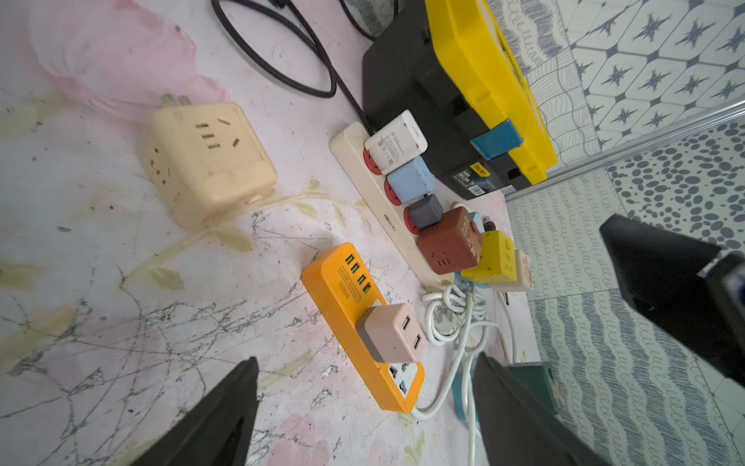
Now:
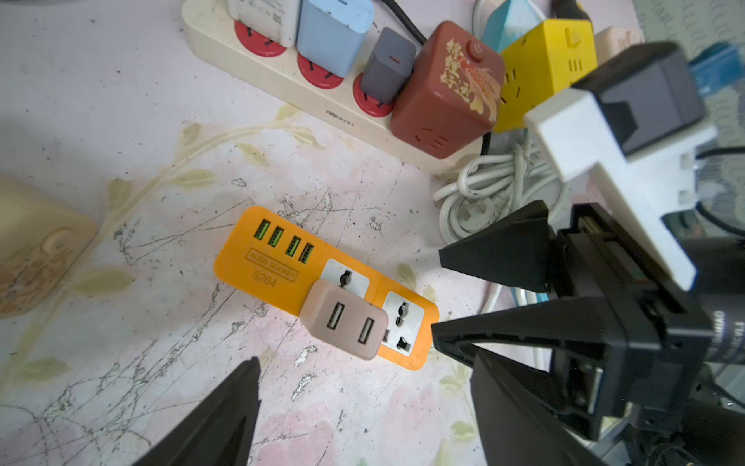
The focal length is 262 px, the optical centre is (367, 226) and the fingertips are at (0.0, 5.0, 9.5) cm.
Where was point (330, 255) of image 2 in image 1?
[378, 297]
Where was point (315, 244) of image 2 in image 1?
[372, 286]
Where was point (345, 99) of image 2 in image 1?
[399, 214]
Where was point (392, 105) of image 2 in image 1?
[420, 231]
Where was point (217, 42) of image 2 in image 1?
[352, 152]
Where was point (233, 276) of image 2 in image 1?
[328, 278]
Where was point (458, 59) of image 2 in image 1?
[467, 226]
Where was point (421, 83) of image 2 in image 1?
[450, 227]
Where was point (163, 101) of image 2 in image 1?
[306, 159]
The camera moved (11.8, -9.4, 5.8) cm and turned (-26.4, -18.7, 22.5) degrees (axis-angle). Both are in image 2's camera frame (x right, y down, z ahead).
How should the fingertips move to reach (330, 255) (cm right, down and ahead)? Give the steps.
Same point in image 1: (378, 297)
Lens distortion: small
Without the rotation = (378, 297) rotated by (26.4, 18.7, -22.5) degrees = (471, 148)
Parallax in x = 471 - 330 = 141 px
Pixels from centre = 471 - 367 = 104 px
Depth = (focal length * move right - pixels from centre * move ahead) / parallax = (262 * 11.8 - 104 * 5.8) / 141 = (3091.6 - 603.2) / 141 = 2488.4 / 141 = 17.6 cm
Right of the camera ~ -2.5 cm
Down from the camera ~ 1.8 cm
From the fingertips = (right, down, depth) - fingertips = (-2.5, 1.8, 17.6) - (0.0, 5.0, 9.5) = (-2.5, -3.2, 8.1) cm
Between the fingers? no
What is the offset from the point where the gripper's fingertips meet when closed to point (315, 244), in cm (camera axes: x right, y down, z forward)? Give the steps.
Same point in image 1: (372, 286)
Lens distortion: small
Without the rotation = (372, 286) rotated by (26.4, 18.7, -22.5) degrees = (461, 140)
Parallax in x = 461 - 315 = 146 px
Pixels from centre = 461 - 367 = 94 px
Depth = (focal length * move right - pixels from centre * move ahead) / parallax = (262 * 11.8 - 94 * 5.8) / 146 = (3091.6 - 545.2) / 146 = 2546.4 / 146 = 17.4 cm
Right of the camera = (x - centre x) * depth / focal length = (315 - 367) * 17.4 / 262 = -3.5 cm
Down from the camera = (y - centre y) * depth / focal length = (244 - 226) * 17.4 / 262 = 1.2 cm
From the fingertips = (right, down, depth) - fingertips = (-3.5, 1.2, 17.4) - (0.0, 5.0, 9.5) = (-3.5, -3.8, 7.9) cm
Between the fingers? no
